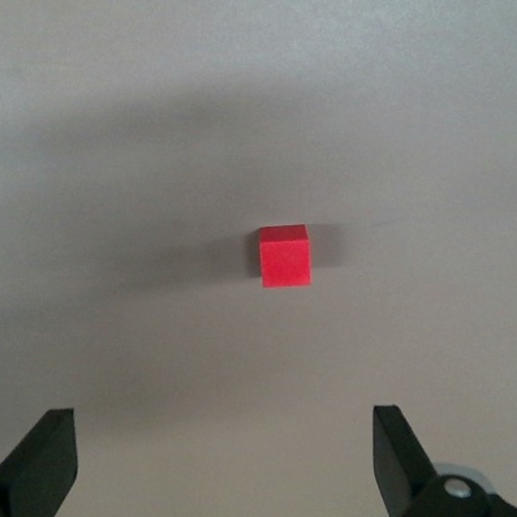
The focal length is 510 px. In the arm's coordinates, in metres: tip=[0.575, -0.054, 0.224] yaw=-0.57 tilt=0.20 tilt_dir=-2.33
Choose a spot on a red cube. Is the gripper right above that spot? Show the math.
Red cube: at (283, 245)
Where the gripper would land: (252, 214)
Offset right in the image ≈ 0.024 m
Offset up in the image ≈ -0.013 m
Image right, in the arm's axes = (cos(yaw), sin(yaw)) = (cos(-0.57), sin(-0.57)) = (0.842, -0.540)
Image up, in the arm's axes = (-sin(yaw), cos(yaw)) = (0.540, 0.842)
Move = offset right × image right + offset up × image up = 0.024 × (0.842, -0.540) + (-0.013) × (0.540, 0.842) = (0.013, -0.024) m
New position = tip + move = (0.575, -0.054) + (0.013, -0.024) = (0.588, -0.078) m
Distance to move = √(0.013² + (-0.024)²) = 0.027 m
Lined up (within 0.02 m)? 0.027 ≥ 0.02, so no
